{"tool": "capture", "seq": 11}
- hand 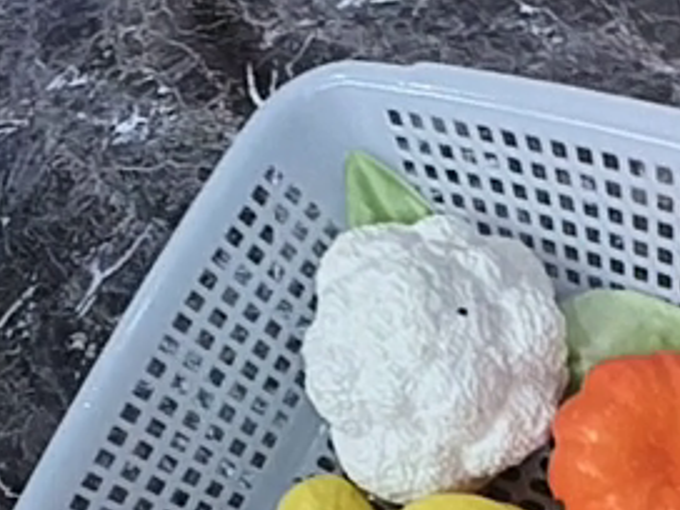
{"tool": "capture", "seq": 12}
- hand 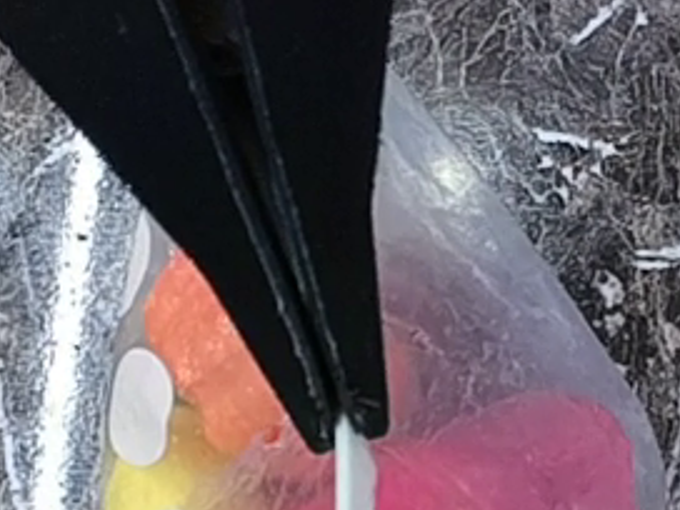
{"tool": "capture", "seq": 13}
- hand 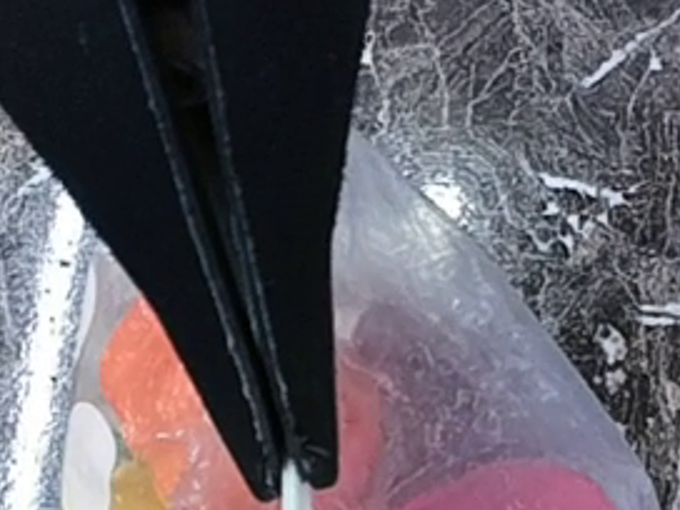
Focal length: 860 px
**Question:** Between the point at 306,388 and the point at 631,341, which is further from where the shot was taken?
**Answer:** the point at 631,341

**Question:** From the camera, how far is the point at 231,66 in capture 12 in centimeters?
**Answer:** about 9.6 cm

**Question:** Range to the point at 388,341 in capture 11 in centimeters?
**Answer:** about 30.9 cm

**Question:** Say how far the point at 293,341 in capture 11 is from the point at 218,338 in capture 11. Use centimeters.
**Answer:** about 4.4 cm

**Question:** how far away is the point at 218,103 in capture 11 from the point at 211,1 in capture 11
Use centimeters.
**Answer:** about 11.1 cm

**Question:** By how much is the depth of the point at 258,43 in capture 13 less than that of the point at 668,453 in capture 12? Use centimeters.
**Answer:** 24.6 cm

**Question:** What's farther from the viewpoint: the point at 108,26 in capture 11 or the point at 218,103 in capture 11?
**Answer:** the point at 108,26 in capture 11

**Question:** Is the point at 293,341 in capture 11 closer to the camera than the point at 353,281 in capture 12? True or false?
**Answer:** false

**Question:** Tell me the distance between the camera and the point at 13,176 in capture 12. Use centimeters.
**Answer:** about 38.0 cm

